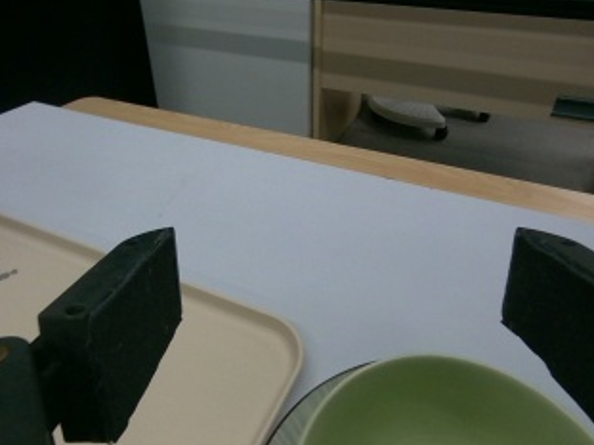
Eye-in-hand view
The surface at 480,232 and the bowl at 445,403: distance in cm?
21.7

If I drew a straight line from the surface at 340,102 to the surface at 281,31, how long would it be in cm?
44.1

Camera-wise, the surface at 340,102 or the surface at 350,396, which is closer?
surface at 350,396

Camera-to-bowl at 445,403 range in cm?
19.3

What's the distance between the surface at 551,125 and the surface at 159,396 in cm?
216.8

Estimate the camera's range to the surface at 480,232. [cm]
37.2

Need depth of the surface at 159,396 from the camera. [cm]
24.6

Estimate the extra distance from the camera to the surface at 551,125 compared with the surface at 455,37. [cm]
67.7

